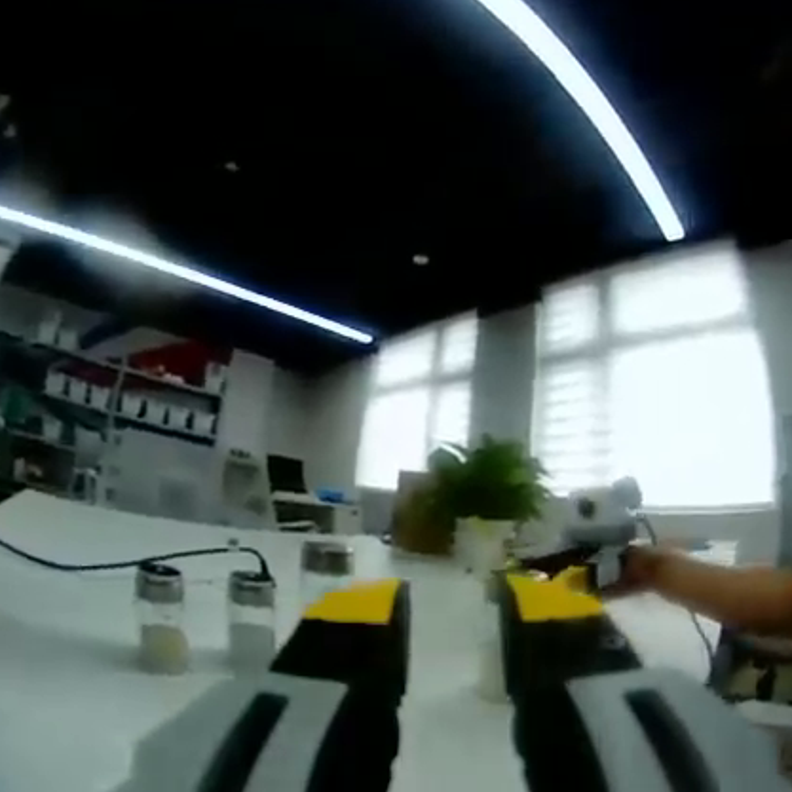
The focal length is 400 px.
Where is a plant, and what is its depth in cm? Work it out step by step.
Pixel: (490, 481)
Endpoints: (432, 478), (542, 478)
Apparent size = 542 - 432 = 110 px
Actual size ≈ 32.3 cm
Distance from the camera = focal length * actual size / apparent size = 400 * 32.3 / 110 = 117.5 cm
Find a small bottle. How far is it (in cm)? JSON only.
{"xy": [156, 582], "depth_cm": 22.5}
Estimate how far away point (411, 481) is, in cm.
126.1
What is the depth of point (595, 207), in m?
2.474
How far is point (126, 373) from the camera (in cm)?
362.7
